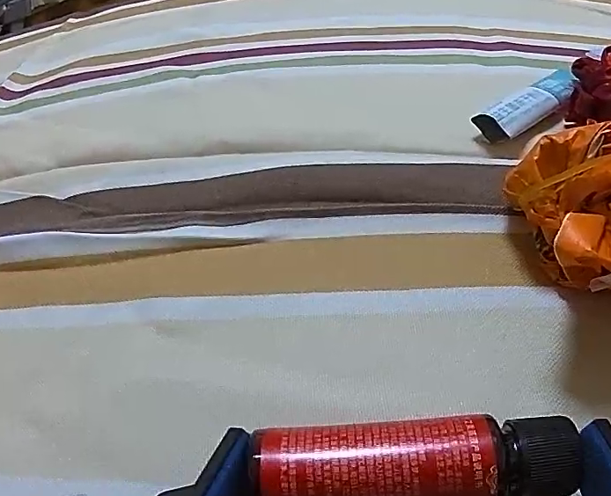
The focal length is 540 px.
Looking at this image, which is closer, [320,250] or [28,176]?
[320,250]

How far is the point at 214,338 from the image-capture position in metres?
0.152

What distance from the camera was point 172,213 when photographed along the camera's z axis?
0.190m

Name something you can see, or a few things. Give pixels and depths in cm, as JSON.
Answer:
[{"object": "red bottle", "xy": [379, 471], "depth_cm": 9.9}, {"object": "striped bedspread", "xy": [146, 272], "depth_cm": 17.3}]

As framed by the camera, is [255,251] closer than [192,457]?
No

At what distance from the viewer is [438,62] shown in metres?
0.261

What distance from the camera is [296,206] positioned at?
0.189 metres

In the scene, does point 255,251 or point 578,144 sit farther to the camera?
point 255,251

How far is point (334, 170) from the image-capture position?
200 millimetres

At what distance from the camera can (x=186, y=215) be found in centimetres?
18.8

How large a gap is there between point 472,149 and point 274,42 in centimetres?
14.5

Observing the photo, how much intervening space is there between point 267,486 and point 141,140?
0.173 metres

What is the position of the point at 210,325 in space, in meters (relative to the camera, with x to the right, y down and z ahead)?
(-0.028, 0.022, 0.155)

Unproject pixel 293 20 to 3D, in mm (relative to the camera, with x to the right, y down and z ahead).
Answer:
(-12, -140, 314)

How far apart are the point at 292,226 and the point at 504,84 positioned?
0.446 feet

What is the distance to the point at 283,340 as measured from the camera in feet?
0.488

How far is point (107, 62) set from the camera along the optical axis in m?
0.302

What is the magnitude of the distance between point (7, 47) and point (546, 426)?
0.455 m
